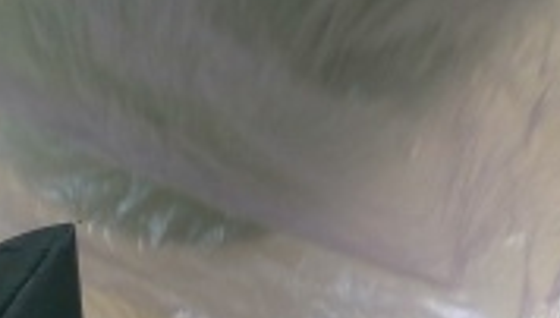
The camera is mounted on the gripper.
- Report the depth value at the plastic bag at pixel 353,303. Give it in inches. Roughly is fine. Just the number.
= 9
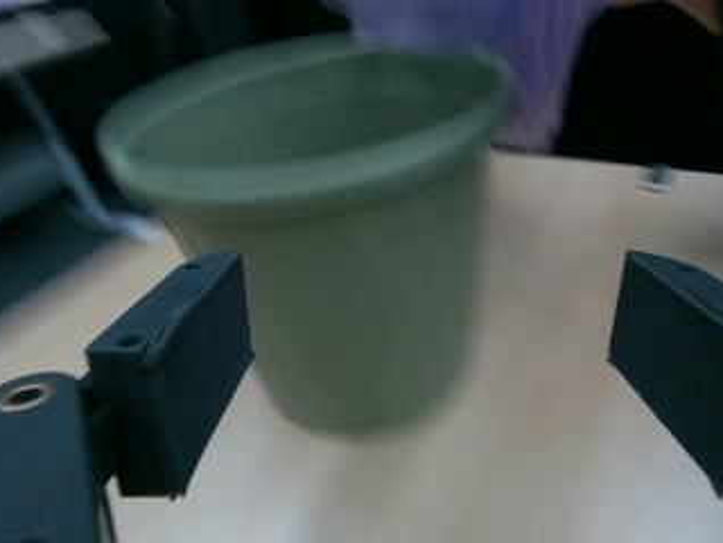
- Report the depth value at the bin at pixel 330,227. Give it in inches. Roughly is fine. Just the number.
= 8
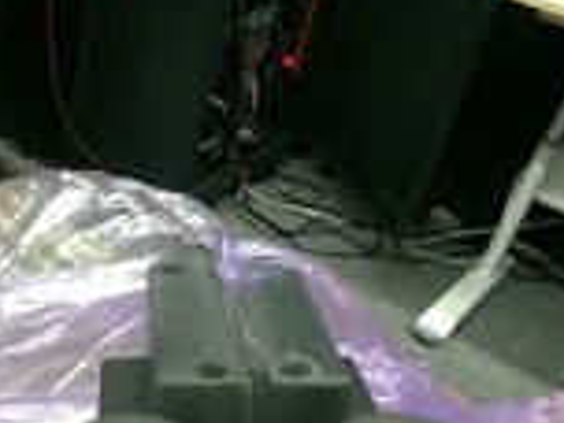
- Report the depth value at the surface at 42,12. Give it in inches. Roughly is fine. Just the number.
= 65
